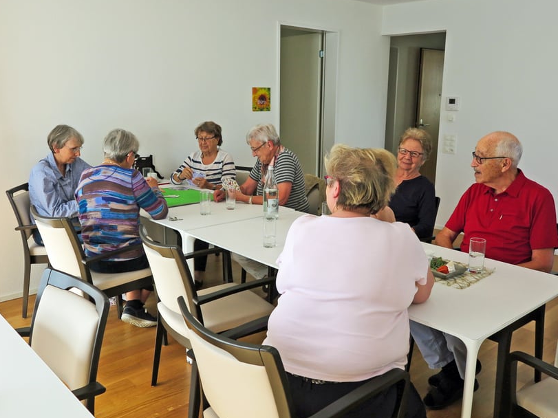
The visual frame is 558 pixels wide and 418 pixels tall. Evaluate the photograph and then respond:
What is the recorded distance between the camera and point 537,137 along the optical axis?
16.2ft

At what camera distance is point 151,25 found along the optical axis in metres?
4.14

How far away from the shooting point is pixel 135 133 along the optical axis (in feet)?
13.8

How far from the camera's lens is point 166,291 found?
2228mm

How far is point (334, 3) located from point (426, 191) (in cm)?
318

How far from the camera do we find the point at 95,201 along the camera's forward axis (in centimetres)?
283

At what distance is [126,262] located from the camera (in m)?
2.95

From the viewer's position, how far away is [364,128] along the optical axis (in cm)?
610

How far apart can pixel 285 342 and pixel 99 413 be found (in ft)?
4.27

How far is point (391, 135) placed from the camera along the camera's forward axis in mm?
6809

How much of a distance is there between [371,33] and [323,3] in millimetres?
829

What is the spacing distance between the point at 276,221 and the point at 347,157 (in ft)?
3.92

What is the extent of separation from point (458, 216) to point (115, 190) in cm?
190

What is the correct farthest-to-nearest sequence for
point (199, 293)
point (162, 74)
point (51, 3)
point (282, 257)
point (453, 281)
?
point (162, 74), point (51, 3), point (199, 293), point (453, 281), point (282, 257)

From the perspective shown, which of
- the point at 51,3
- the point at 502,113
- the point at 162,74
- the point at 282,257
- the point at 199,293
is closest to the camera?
the point at 282,257

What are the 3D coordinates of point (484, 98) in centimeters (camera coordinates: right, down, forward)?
(211, -114, 523)

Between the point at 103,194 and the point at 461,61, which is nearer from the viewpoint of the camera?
the point at 103,194

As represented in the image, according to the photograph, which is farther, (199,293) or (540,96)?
(540,96)

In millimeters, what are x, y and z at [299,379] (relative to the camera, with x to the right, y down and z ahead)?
(62, 509, 1522)

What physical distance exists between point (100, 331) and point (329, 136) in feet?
15.3

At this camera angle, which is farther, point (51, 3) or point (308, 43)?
point (308, 43)

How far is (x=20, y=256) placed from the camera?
3.76 meters

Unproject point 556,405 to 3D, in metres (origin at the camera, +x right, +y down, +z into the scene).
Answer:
(0.89, 0.64, 1.64)
